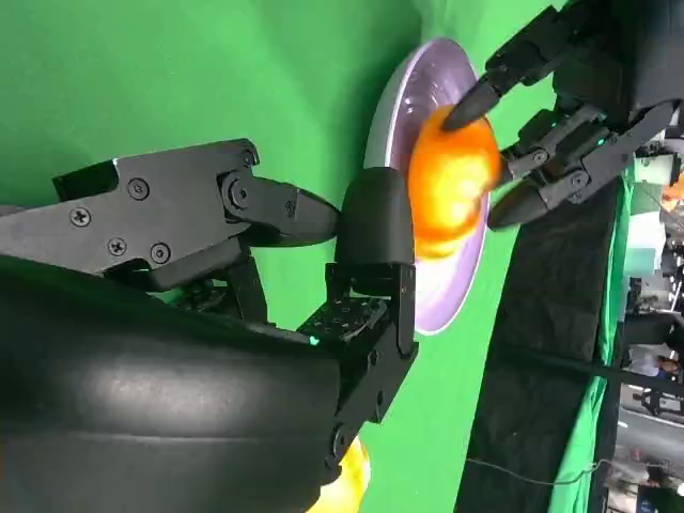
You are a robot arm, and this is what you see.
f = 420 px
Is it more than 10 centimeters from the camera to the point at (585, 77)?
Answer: Yep.
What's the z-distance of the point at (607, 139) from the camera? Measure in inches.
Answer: About 9 inches.
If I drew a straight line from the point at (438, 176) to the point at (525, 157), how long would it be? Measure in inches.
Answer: The distance is about 2 inches.
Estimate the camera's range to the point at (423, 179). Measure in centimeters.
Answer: I'd say 24 centimeters.
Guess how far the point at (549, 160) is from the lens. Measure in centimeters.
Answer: 24 centimeters or so.
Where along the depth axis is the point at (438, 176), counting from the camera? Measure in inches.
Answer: 9 inches.
